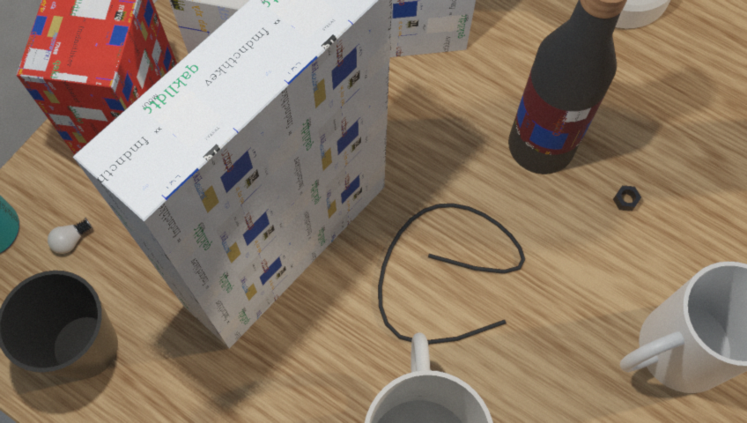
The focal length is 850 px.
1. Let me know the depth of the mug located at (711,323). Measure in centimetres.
70.0 centimeters
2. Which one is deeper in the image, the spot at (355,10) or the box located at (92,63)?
the box located at (92,63)
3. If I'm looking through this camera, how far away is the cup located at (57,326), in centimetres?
68.8 centimeters
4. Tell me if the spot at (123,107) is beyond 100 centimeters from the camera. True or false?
false
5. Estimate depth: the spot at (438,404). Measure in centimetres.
67.4 centimeters
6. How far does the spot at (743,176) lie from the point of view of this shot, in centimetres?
75.4 centimeters
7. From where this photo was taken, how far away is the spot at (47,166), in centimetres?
75.4 centimeters
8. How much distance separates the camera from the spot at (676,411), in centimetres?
67.7 centimeters
